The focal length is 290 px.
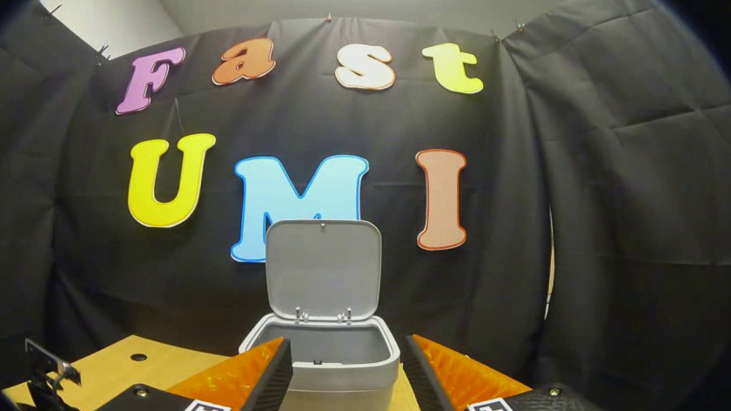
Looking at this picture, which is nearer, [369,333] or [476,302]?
[369,333]

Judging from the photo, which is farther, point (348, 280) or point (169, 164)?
point (169, 164)

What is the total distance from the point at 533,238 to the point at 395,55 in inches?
30.45

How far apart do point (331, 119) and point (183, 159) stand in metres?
0.437

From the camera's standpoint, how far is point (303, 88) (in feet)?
2.391

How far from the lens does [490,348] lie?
68.1 cm

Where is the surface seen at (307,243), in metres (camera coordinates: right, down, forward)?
(-0.092, 0.068, 0.430)

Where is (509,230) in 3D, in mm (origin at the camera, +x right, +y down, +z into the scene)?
(417, 74, 720)

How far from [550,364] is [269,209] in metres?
0.946

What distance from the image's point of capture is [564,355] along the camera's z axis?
0.516 m

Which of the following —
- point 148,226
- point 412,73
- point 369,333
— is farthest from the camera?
point 412,73

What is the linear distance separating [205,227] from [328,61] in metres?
0.667

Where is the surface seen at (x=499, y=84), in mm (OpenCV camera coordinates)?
(471, -481, 798)

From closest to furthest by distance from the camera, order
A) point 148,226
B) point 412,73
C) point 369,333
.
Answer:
point 369,333 → point 148,226 → point 412,73

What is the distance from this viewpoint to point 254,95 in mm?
710

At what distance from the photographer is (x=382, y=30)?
81.3cm

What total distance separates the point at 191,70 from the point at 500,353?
1.464 metres

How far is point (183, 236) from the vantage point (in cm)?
62.6

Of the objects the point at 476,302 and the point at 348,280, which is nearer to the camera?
the point at 348,280

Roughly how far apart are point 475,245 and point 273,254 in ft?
1.840

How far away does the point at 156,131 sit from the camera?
653 millimetres

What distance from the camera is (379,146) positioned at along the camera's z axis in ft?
2.341

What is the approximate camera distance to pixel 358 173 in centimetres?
67.9
